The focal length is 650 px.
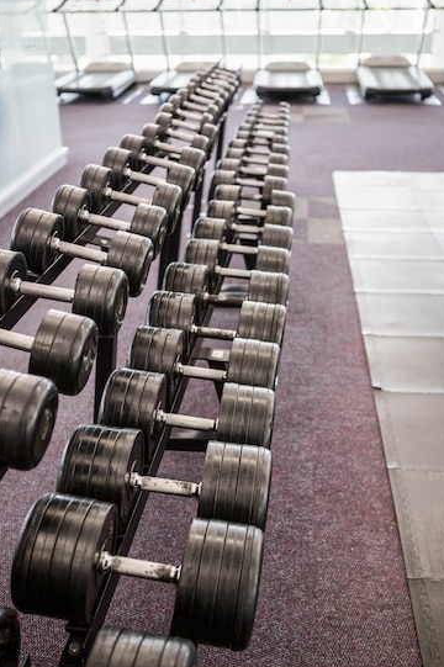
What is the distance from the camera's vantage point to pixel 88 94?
6.95 m

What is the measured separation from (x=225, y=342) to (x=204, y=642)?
170 centimetres

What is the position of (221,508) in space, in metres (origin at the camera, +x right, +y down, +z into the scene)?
(0.00, 0.34, 1.26)

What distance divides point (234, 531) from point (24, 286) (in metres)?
0.86

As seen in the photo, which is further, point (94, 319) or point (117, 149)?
point (117, 149)

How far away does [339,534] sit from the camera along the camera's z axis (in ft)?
5.71

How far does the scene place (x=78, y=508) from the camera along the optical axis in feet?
3.63

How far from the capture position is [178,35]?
7.98m

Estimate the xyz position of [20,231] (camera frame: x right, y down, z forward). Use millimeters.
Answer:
(-547, -278, 1772)

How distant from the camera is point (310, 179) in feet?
15.1

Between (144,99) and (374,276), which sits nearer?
(374,276)

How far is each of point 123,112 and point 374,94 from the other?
2589 mm

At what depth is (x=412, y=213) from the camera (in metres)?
3.93

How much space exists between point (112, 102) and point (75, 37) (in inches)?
73.2

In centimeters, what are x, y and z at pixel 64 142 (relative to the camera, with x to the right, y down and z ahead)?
(-132, -160, 546)

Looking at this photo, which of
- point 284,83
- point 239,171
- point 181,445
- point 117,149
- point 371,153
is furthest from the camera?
point 284,83

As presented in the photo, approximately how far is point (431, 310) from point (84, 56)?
22.9 feet

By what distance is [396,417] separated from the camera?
86.7 inches

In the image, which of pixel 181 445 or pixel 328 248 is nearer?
pixel 181 445

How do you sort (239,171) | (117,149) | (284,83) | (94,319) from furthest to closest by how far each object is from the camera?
(284,83), (239,171), (117,149), (94,319)

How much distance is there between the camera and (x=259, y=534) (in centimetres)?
113

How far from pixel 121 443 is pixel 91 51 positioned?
802cm

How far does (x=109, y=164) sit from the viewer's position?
2.43 metres
